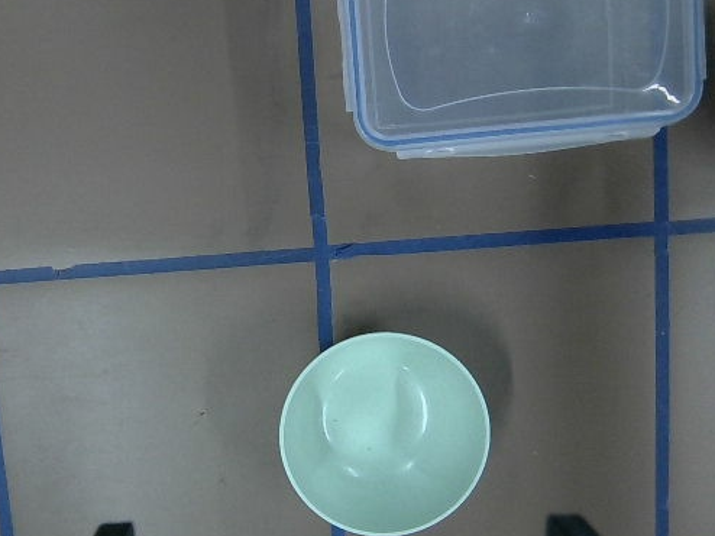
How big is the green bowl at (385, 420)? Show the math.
True size ≈ 13.6 cm
Edges: (311, 508), (458, 360)
Apparent size = √((458 - 311)² + (508 - 360)²) = 209 px
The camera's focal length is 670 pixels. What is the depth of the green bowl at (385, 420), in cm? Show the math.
Distance = focal length · true size / apparent size = 670 · 13.6 / 209 = 43.6 cm
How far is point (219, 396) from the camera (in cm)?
48.3
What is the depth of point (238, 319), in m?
0.476
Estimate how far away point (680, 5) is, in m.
0.368
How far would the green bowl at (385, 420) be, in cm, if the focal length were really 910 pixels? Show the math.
Distance = focal length · true size / apparent size = 910 · 13.6 / 209 = 59.2 cm
